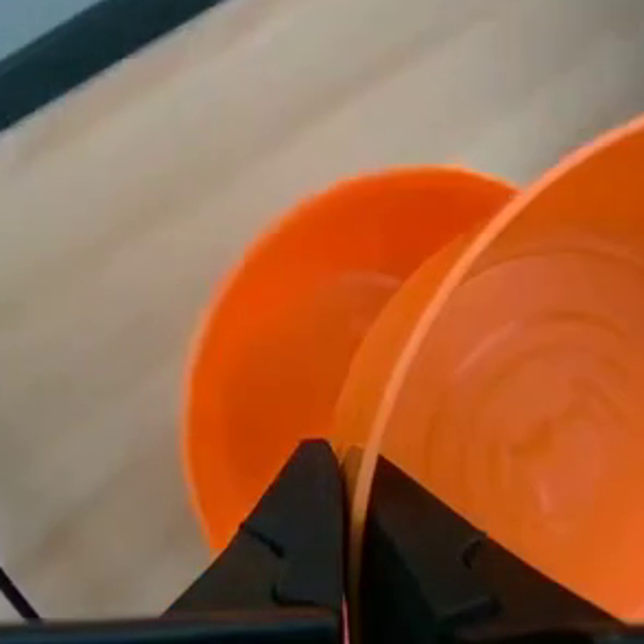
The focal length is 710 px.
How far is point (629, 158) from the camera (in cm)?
10.9
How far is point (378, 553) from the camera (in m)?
0.08
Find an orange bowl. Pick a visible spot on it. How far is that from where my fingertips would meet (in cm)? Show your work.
Where the fingertips would meet: pixel (351, 476), depth ≈ 11.0 cm
Orange bowl: pixel (326, 267), depth ≈ 17.0 cm
Forward = object depth − fingertip depth = 17.0 − 11.0 = 6.0 cm
Right of the fingertips ≈ 0.0 cm
Down from the fingertips ≈ -3.9 cm
Distance = √(forward² + right² + down²) = √(6.0² + 0.0² + (-3.9)²) = 7.2 cm
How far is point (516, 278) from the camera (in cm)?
12.8
